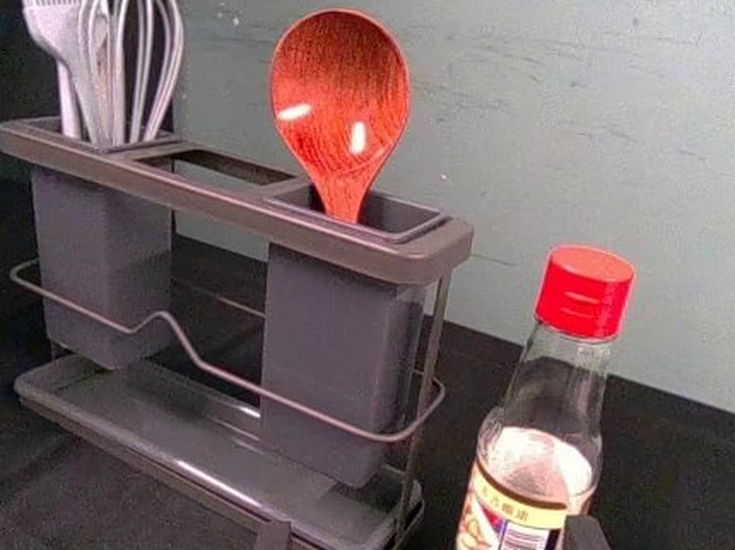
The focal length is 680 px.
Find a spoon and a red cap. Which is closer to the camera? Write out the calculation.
Spoon: pixel (339, 82), depth ≈ 28.8 cm
Red cap: pixel (585, 282), depth ≈ 21.4 cm
Comparison: 21.4 < 28.8
Closer: red cap
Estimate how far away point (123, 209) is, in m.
0.327
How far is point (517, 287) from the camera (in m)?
0.846
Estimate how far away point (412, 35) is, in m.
0.795
